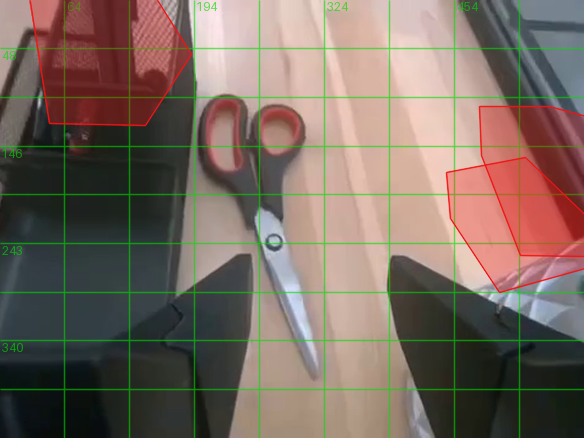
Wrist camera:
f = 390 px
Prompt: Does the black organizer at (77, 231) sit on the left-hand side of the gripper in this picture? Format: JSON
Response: {"estimate": true}

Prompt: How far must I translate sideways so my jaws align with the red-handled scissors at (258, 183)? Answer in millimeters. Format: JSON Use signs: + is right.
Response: {"right_mm": -27}

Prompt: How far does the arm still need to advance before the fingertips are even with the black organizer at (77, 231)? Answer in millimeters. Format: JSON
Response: {"estimate_mm": 113}

